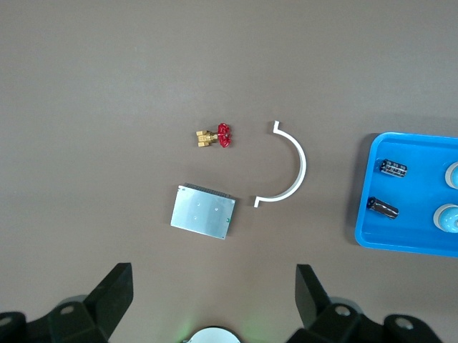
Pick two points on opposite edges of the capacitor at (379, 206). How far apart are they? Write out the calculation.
Actual span ≈ 6.8 cm
Edges: (367, 201), (397, 214)
Span in the image = sqrt((397 - 367)^2 + (214 - 201)^2) = 33 px
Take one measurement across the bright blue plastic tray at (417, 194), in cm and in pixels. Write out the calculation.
Actual span ≈ 26.2 cm
Edges: (405, 251), (416, 134)
Span in the image = sqrt((416 - 405)^2 + (251 - 134)^2) = 118 px
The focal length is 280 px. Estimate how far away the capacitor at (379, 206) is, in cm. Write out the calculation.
Depth = focal length * actual span / span in the image = 280 * 6.8 / 33 = 57.7 cm
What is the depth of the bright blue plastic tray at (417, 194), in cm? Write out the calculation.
Depth = focal length * actual span / span in the image = 280 * 26.2 / 118 = 62.2 cm
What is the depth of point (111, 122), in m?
0.634
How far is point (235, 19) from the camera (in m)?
0.579
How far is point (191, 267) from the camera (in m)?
0.691
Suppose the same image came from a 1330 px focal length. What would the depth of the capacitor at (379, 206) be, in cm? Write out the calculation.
Depth = focal length * actual span / span in the image = 1330 * 6.8 / 33 = 274.1 cm
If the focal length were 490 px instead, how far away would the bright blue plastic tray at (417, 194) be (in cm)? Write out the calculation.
Depth = focal length * actual span / span in the image = 490 * 26.2 / 118 = 108.8 cm
